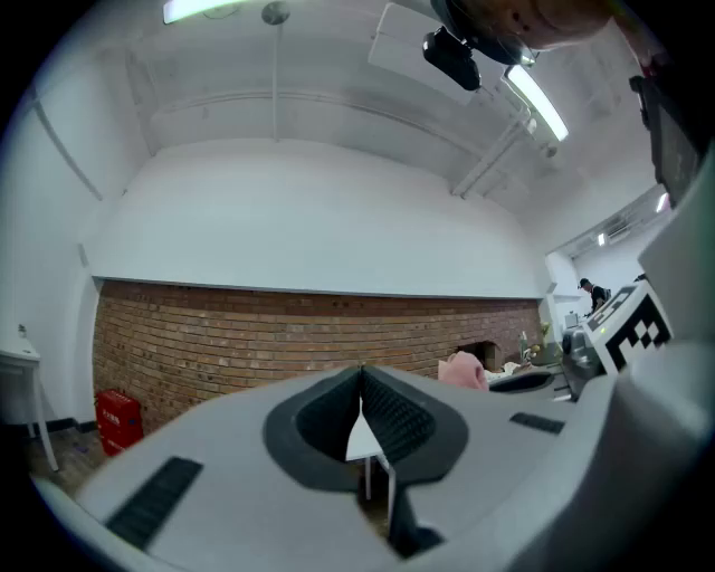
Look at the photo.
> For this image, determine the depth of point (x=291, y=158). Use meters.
1.29
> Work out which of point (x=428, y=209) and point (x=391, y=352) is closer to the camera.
point (x=391, y=352)
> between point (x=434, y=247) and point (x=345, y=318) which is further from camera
point (x=434, y=247)
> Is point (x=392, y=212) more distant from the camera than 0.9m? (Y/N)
Y
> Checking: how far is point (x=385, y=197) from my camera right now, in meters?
1.42
